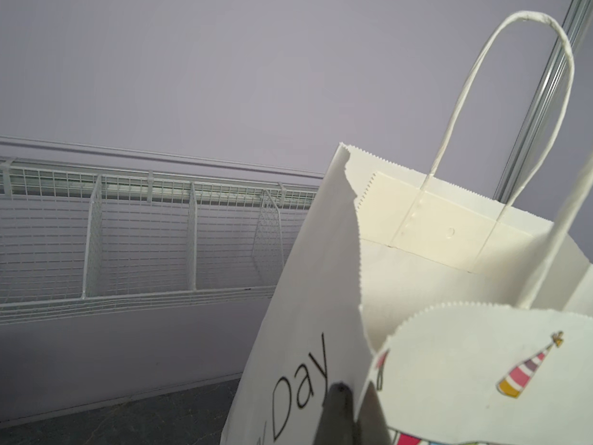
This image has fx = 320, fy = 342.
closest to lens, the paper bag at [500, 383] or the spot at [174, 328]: the paper bag at [500, 383]
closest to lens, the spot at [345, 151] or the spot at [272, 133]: the spot at [345, 151]
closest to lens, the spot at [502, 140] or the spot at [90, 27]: the spot at [90, 27]
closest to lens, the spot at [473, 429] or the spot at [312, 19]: the spot at [473, 429]
